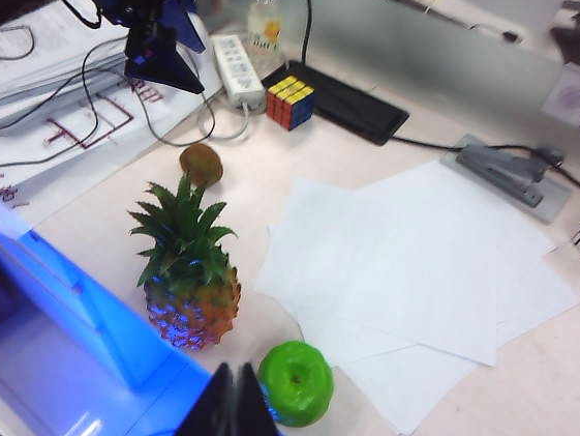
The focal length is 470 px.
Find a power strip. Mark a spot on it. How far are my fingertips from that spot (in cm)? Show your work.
Where the fingertips would meet: at (234, 369), depth: about 9.6 cm
Power strip: at (242, 81), depth: about 81.5 cm
Ahead = object depth - fingertip depth = 81.5 - 9.6 = 71.9 cm
Right of the fingertips: about -5.4 cm
Down from the fingertips: about -21.8 cm
Distance = sqrt(ahead^2 + right^2 + down^2) = sqrt(71.9^2 + (-5.4)^2 + (-21.8)^2) = 75.3 cm
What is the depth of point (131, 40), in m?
0.43
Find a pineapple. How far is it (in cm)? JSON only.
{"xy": [188, 280], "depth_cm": 45.7}
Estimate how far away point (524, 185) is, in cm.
71.7
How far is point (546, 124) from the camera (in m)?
0.75
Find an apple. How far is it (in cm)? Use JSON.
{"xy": [295, 373], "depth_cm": 47.2}
